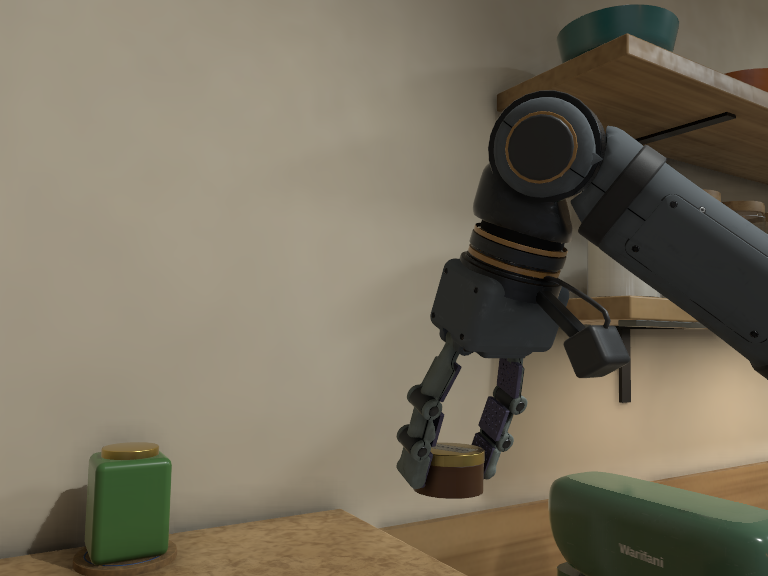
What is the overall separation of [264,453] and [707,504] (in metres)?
0.534

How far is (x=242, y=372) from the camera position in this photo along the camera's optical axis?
0.762 metres

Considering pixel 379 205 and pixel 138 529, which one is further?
pixel 379 205

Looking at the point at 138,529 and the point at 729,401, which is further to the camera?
the point at 729,401

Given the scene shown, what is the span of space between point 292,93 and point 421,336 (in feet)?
1.255

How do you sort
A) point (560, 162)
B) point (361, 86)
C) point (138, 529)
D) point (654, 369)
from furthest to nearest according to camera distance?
point (654, 369) → point (361, 86) → point (138, 529) → point (560, 162)

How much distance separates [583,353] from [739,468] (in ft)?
3.911

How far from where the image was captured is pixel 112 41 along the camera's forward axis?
2.308 ft

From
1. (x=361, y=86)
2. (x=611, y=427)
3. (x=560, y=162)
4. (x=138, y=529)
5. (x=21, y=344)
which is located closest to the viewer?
(x=560, y=162)

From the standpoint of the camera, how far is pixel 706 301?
0.351 meters

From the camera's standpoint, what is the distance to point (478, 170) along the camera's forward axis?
0.982 meters

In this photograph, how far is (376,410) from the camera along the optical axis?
2.820 feet

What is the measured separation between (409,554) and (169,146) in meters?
0.532

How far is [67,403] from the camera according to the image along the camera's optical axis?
66.0 centimetres

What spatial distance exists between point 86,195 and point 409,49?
1.663 ft

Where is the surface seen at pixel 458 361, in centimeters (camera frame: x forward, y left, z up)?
(94.0, -11.3, -11.2)

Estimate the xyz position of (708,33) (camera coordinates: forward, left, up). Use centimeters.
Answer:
(135.3, -70.9, 55.6)

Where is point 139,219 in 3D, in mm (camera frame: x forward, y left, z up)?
(708, 280, 78)

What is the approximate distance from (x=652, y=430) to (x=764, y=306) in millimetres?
927

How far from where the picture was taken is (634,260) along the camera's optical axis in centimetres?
36.4

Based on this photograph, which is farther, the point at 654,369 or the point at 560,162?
the point at 654,369

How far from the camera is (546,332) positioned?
41.7 cm

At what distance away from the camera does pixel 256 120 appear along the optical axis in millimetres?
790
